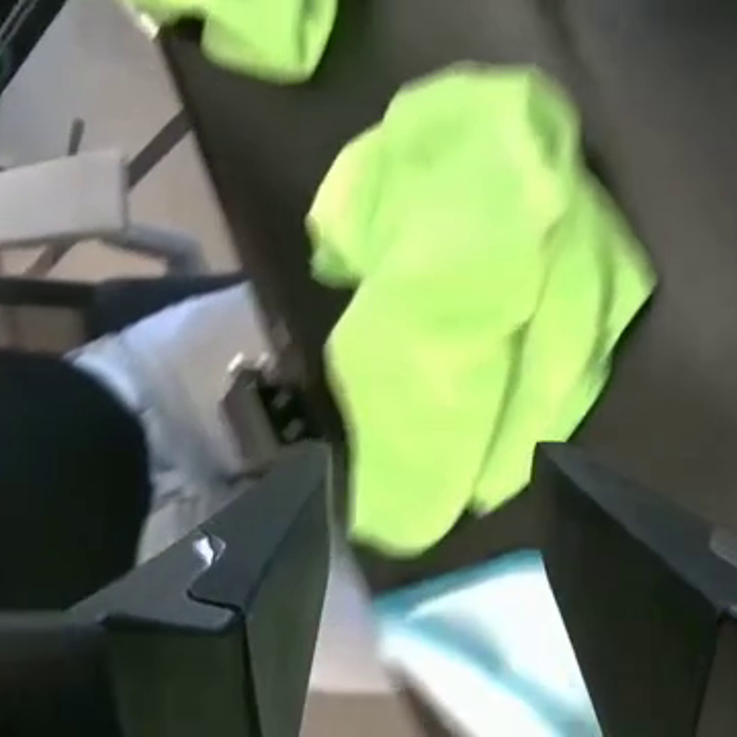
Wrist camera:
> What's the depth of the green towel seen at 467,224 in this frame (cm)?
25.6 centimeters
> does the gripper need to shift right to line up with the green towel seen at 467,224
yes
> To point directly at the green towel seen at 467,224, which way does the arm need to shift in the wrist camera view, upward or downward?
up
